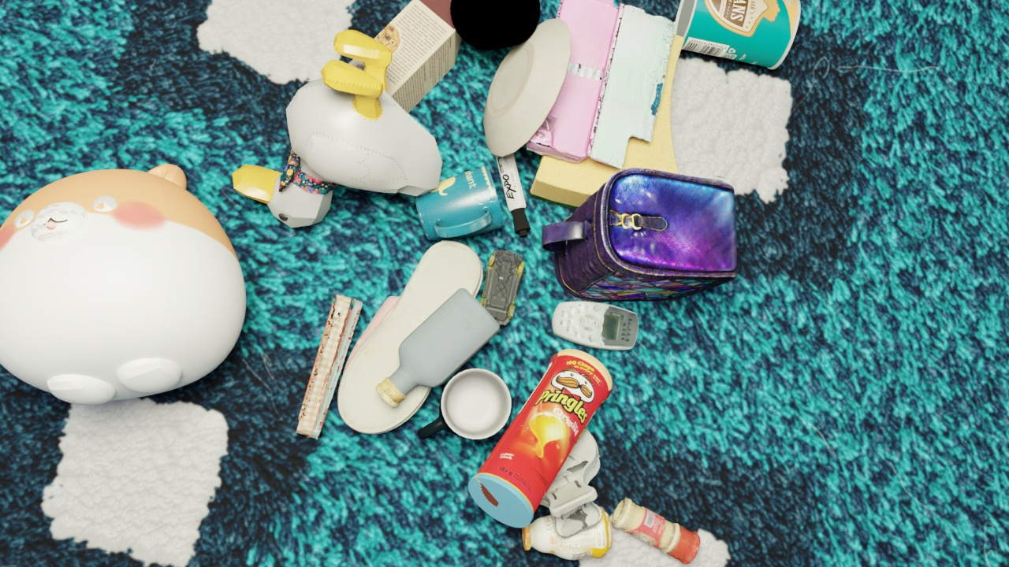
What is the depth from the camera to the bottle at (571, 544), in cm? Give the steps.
Edge pixels: (522, 537), (611, 528)
Actual span across the line of sight ~ 11.2 cm
Apparent span = sqrt((611 - 522)**2 + (537 - 528)**2) = 89 px
Focal length ~ 720 px
Depth = focal length * actual span / apparent span = 720 * 11.2 / 89 = 90.6 cm
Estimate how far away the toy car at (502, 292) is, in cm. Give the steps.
Edge pixels: (515, 253), (500, 325)
Actual span across the line of sight ~ 9.7 cm
Apparent span = sqrt((515 - 500)**2 + (325 - 253)**2) = 74 px
Depth = focal length * actual span / apparent span = 720 * 9.7 / 74 = 94.4 cm
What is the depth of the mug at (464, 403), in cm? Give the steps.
Edge pixels: (421, 428), (501, 428)
Actual span across the line of sight ~ 10.1 cm
Apparent span = 501 - 421 = 80 px
Depth = focal length * actual span / apparent span = 720 * 10.1 / 80 = 90.9 cm
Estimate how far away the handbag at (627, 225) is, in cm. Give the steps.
Edge pixels: (542, 233), (736, 233)
Actual span across the line of sight ~ 24.2 cm
Apparent span = 736 - 542 = 194 px
Depth = focal length * actual span / apparent span = 720 * 24.2 / 194 = 89.8 cm
